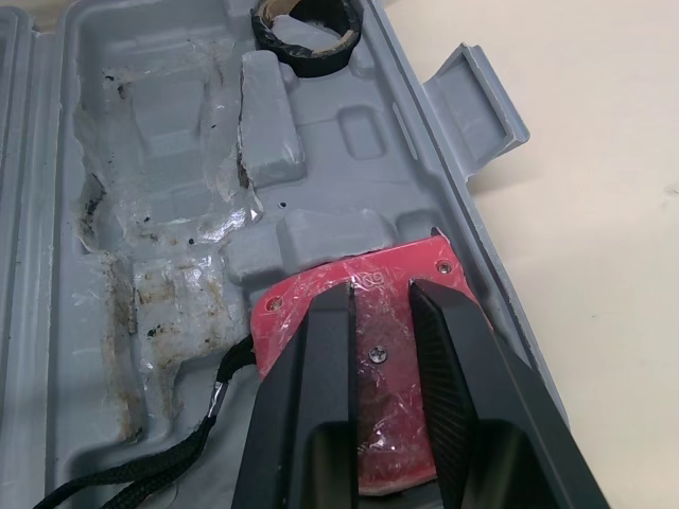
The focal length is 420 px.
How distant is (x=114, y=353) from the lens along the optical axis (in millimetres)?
110

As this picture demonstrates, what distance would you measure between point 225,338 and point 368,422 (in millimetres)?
49

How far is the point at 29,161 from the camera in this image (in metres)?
0.133

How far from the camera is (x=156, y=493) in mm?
99

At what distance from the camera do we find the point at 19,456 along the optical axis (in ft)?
0.329

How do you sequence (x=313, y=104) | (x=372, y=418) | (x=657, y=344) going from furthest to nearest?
(x=313, y=104)
(x=657, y=344)
(x=372, y=418)

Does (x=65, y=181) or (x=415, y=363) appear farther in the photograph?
(x=65, y=181)

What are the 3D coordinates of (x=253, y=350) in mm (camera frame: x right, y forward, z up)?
(-23, 109, -25)

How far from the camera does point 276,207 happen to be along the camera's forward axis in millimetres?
136

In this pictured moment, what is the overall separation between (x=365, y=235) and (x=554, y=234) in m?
0.066

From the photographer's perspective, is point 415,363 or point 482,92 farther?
point 482,92

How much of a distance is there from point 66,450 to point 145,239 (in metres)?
0.062

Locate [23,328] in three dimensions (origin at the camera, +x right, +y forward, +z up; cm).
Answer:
(-8.7, 11.3, -2.0)

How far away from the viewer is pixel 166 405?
0.110 meters

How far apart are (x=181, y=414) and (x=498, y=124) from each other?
12.1 cm

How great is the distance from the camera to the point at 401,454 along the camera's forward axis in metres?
0.088

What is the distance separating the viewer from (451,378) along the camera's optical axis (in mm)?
67

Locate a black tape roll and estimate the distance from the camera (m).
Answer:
(307, 22), 0.175 m
